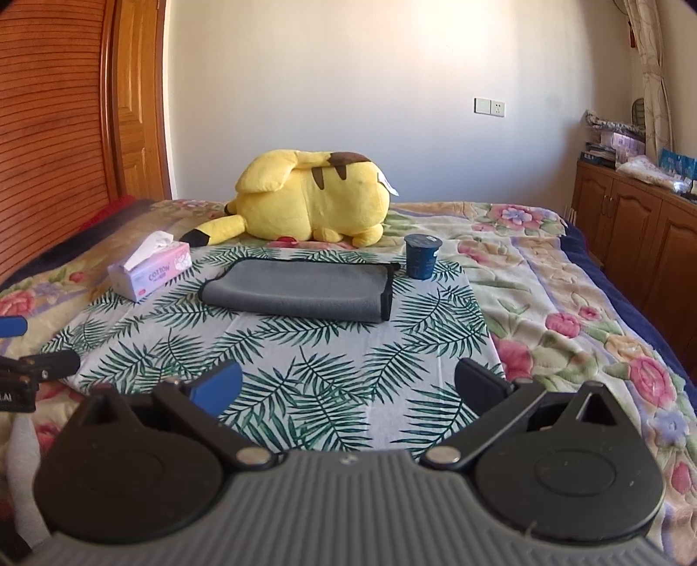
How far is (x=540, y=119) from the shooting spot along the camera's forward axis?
4.427 feet

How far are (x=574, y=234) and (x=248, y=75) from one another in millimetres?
1747

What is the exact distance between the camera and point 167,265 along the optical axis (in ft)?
1.716

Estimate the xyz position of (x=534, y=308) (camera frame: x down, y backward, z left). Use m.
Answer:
(0.042, -0.511, -0.331)

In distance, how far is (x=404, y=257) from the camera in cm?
63.7

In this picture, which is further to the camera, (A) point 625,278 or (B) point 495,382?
(A) point 625,278

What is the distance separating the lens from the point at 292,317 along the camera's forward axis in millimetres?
449

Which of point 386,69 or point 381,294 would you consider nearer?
point 381,294

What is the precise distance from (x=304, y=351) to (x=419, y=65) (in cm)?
159.2

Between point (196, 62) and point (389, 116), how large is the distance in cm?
121.3

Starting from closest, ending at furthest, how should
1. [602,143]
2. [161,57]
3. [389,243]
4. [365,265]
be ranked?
[365,265], [389,243], [602,143], [161,57]

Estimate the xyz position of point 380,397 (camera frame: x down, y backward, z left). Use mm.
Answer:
(116, -321, -32)

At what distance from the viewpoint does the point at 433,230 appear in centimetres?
83.2

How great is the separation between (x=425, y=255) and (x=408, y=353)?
0.209 metres

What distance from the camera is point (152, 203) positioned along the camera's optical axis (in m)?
0.976

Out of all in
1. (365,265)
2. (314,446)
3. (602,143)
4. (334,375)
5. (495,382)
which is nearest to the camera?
(495,382)

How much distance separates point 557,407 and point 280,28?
1942 mm

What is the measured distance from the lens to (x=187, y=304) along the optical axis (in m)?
0.461

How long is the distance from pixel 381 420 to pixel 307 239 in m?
0.550

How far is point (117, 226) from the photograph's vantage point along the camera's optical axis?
2.498ft

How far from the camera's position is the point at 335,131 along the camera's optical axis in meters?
1.584

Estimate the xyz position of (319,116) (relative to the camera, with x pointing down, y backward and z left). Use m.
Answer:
(-0.899, -1.555, 0.161)

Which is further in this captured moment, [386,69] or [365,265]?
[386,69]
